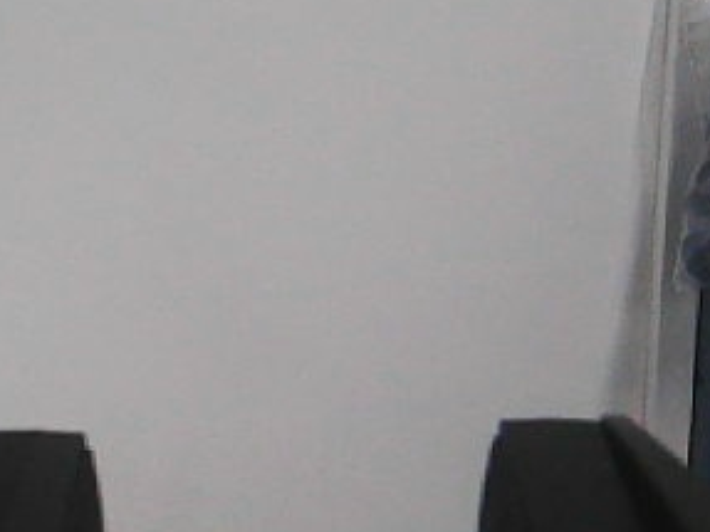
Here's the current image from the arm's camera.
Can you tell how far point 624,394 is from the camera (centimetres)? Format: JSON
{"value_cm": 78.4}
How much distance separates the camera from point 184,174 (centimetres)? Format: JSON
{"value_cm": 72.0}
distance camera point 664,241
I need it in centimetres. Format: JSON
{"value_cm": 74.6}
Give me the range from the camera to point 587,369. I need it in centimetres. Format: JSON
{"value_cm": 77.8}
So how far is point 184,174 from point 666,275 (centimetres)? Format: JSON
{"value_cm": 29.4}
